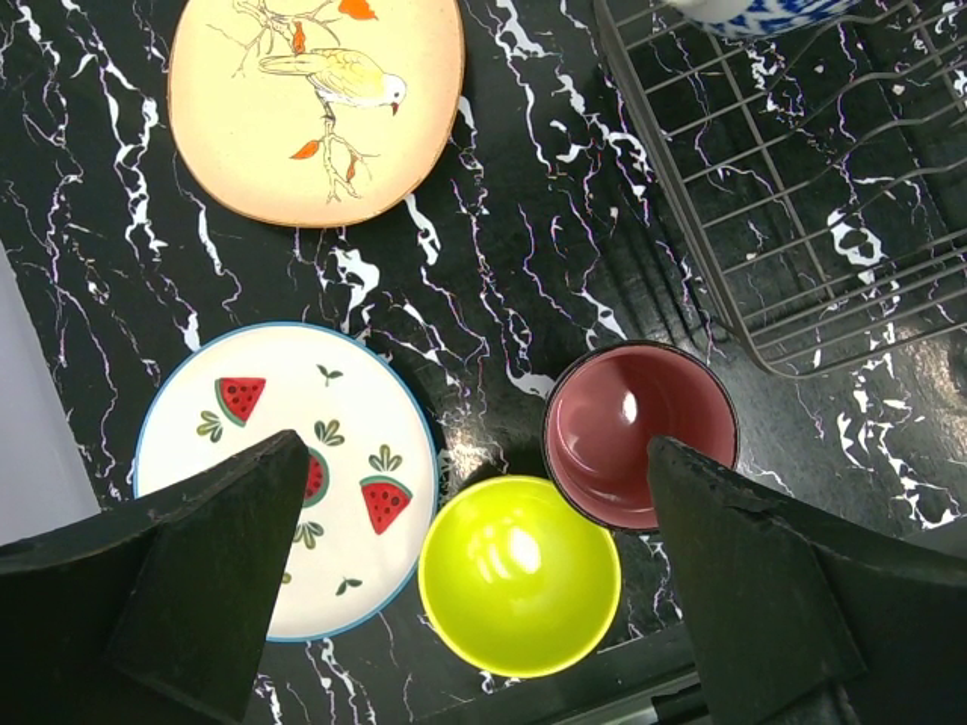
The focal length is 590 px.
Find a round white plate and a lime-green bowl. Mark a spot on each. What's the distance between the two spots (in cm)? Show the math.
Round white plate: pixel (260, 381), depth: about 39.3 cm
Lime-green bowl: pixel (519, 573), depth: about 36.2 cm
Offset in the image plane: about 20.7 cm
Depth offset = 39.3 - 36.2 = 3.1 cm
Total distance = sqrt(offset in the image plane^2 + depth offset^2) = sqrt(20.7^2 + 3.1^2) = 20.9 cm
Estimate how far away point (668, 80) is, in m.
0.374
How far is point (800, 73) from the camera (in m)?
0.368
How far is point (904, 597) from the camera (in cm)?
6.0
